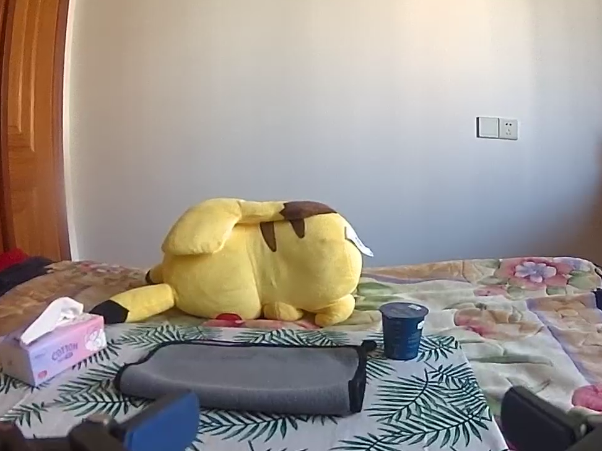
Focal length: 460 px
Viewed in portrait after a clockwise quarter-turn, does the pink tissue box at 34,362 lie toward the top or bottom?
top

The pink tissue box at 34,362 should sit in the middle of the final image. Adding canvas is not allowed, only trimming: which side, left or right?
right

